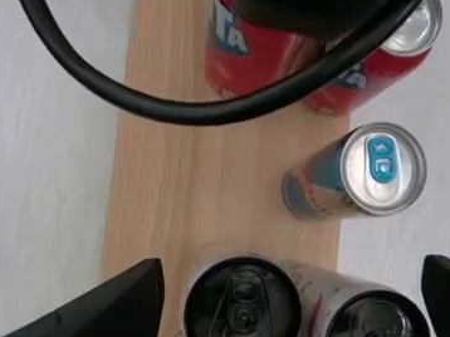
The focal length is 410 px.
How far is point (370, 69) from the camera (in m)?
0.251
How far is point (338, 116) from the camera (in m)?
0.350
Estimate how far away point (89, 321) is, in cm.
6.9
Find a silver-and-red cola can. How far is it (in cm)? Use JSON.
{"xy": [401, 54], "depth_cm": 23.7}
